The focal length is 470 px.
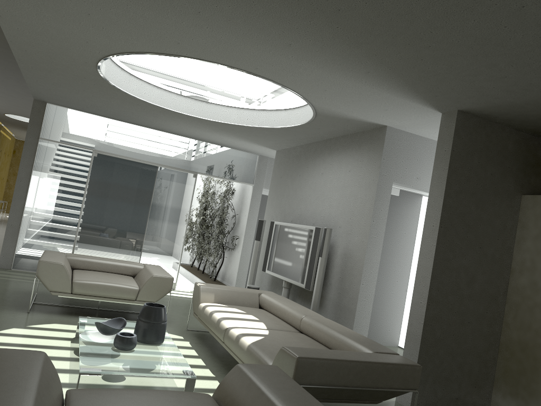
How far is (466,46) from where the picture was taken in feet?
9.83

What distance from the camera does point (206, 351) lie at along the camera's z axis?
4.77m

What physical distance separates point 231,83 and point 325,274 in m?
2.60

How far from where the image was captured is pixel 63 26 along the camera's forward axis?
3944 millimetres

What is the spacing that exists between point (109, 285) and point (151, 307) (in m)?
1.54

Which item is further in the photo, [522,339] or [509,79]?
[522,339]

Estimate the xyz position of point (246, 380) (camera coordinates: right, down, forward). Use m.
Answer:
(-0.12, 0.91, 2.39)

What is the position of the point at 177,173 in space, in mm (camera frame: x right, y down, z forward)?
(-1636, -527, 8268)

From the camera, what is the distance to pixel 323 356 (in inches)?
121

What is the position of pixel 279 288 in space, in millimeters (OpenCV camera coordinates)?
(137, 1275, 6957)

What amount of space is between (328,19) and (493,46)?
1.04m

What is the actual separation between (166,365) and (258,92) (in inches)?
138

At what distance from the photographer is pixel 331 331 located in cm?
401

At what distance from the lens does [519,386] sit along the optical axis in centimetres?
422

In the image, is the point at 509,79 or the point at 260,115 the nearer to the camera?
the point at 509,79

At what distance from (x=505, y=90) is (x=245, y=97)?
333cm

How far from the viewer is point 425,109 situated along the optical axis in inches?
173

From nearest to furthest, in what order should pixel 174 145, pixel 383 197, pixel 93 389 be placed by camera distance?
pixel 93 389 → pixel 383 197 → pixel 174 145

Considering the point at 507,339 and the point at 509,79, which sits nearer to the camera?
the point at 509,79

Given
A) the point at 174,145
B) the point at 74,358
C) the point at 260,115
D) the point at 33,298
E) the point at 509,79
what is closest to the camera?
the point at 509,79

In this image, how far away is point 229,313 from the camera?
4732 mm

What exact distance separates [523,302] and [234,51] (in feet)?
11.3

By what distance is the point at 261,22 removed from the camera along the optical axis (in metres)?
3.19
